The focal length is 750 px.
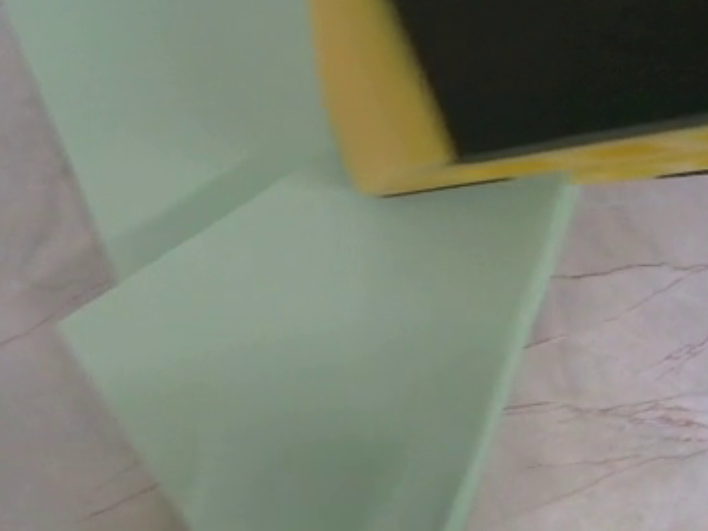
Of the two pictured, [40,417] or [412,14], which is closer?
[412,14]

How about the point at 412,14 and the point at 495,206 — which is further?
the point at 495,206

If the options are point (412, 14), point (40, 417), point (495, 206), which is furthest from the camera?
point (495, 206)

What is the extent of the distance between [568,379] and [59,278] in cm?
9.3

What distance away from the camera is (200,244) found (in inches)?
5.20

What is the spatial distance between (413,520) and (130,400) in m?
0.054

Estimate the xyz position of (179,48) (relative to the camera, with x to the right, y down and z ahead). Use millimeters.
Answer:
(-32, -39, 138)

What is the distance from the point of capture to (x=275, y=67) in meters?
0.140

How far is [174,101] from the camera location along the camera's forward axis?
5.36 inches

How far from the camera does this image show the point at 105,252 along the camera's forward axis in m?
0.129

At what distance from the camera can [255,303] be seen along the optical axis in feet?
0.433

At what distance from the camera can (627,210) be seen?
14.6 centimetres

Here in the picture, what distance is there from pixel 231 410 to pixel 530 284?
2.35 inches

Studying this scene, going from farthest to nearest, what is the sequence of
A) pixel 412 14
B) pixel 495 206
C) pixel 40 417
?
pixel 495 206
pixel 40 417
pixel 412 14

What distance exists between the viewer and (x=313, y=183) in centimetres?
13.8

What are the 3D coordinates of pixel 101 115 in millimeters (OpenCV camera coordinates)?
(-45, -27, 134)

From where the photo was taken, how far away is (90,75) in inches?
5.30

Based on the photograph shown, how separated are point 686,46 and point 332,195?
0.091 m

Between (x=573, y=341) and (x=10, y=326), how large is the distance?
0.100 meters

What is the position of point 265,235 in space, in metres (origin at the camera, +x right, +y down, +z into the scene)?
(-0.016, -0.005, 0.134)

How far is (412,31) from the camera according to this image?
6.5cm
